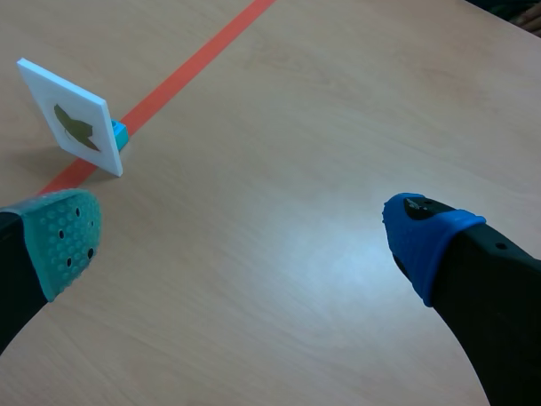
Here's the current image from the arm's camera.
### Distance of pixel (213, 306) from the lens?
approximately 279 millimeters

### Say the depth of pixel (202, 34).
approximately 400 millimeters

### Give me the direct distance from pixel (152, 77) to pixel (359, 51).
approximately 249 millimeters

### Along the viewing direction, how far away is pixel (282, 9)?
approximately 438 millimeters

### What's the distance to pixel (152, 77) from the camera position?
approximately 363 millimeters

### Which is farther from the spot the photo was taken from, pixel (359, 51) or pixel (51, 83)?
pixel (359, 51)

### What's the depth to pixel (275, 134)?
approximately 356 millimeters

